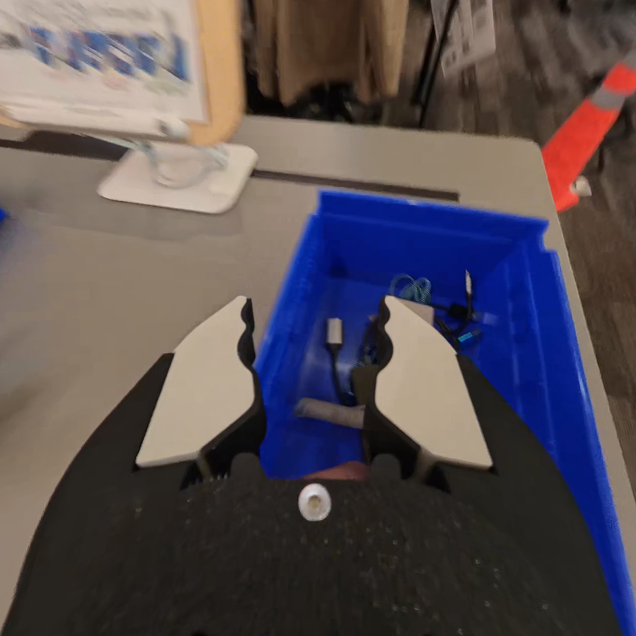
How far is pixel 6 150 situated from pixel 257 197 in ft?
1.688

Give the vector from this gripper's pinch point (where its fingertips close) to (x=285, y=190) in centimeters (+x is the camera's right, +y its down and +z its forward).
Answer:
(-5.1, -19.2, 28.1)

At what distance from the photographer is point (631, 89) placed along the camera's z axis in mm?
988

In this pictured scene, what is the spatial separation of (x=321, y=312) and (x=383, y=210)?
12.9cm

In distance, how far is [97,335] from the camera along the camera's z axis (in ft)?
1.036

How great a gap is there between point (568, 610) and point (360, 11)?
1655mm

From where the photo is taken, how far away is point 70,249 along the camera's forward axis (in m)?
0.381

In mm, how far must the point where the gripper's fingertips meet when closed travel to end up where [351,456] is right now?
175

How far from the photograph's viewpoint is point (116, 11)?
24.7 centimetres

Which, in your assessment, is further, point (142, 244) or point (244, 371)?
point (142, 244)

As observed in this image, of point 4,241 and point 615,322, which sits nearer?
point 4,241

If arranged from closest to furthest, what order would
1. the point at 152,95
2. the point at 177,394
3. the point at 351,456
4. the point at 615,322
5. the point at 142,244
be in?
the point at 177,394
the point at 351,456
the point at 152,95
the point at 142,244
the point at 615,322

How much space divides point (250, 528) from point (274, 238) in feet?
1.212

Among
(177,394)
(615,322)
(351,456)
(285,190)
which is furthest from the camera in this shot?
(615,322)

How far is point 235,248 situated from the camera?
0.373 metres

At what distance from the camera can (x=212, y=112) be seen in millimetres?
278

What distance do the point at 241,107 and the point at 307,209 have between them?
0.502 feet

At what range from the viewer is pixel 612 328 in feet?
3.480

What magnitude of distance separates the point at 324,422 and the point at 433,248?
216 mm

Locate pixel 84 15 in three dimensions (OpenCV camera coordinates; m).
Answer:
(-0.221, -0.287, 0.252)

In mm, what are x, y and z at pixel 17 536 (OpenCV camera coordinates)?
(-256, 187, 228)

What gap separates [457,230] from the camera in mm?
266

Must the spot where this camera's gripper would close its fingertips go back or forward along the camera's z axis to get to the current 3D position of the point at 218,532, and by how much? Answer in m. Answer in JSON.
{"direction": "back", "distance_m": 0.098}

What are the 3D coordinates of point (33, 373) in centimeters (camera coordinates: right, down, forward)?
(-31.6, 6.2, 29.6)

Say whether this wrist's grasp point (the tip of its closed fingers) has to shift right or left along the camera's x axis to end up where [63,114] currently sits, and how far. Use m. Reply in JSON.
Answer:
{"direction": "left", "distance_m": 0.274}

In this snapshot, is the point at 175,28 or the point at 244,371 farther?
the point at 175,28

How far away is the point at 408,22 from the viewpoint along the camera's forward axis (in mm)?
2511
